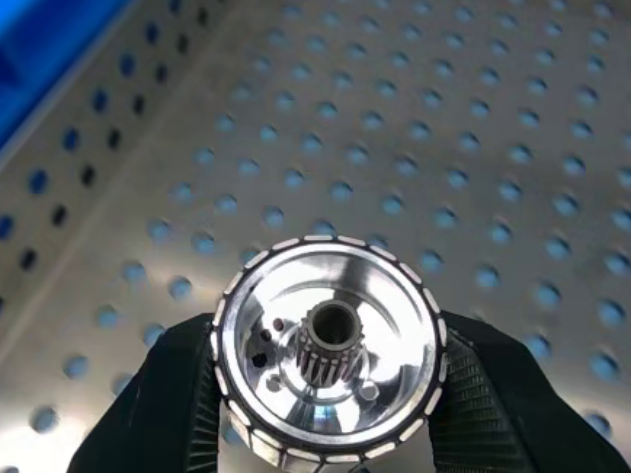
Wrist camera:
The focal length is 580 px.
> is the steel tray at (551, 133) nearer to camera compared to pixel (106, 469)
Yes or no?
No.
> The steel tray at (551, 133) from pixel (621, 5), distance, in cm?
Approximately 8.1 cm.
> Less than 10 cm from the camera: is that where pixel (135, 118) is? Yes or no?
No.
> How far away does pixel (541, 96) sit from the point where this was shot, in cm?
Approximately 22.7 cm.
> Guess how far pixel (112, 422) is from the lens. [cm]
Approximately 6.8 cm.
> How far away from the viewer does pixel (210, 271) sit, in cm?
Approximately 18.4 cm.
